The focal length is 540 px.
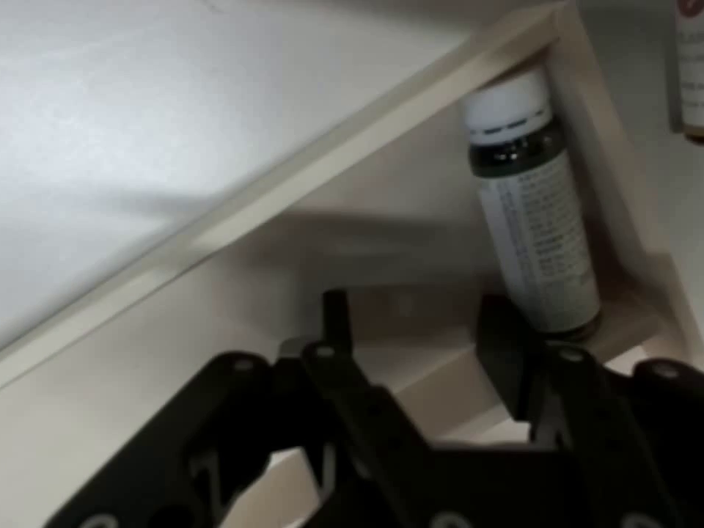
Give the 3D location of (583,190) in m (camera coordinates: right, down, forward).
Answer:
(0.067, -0.021, 0.160)

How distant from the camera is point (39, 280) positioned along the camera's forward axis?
15.2 centimetres

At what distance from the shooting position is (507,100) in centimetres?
13.2

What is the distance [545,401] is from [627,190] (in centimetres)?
6.7

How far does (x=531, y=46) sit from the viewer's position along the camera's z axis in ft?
0.430

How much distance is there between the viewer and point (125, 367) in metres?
0.165

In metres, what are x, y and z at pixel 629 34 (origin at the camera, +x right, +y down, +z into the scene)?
(0.077, -0.064, 0.155)

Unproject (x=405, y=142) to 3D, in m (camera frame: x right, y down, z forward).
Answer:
(0.015, -0.034, 0.150)

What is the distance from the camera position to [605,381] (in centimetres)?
11.5

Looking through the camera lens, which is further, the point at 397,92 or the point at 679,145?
the point at 679,145

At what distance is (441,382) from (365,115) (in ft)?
0.308

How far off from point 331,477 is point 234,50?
106mm

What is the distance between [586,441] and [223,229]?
10.0 centimetres

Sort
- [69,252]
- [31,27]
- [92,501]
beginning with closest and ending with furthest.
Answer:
[92,501] < [31,27] < [69,252]

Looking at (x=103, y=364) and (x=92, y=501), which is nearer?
(x=92, y=501)

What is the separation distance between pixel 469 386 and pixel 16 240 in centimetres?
14.5

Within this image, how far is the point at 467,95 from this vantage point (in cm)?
13.6

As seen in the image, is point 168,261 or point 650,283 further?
point 650,283

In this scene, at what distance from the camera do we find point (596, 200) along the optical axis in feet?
0.524

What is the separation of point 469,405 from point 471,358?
1.6 cm

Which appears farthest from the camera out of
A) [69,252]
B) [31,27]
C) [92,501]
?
[69,252]

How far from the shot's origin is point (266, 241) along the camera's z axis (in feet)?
0.519

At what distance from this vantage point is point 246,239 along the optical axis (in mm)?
158
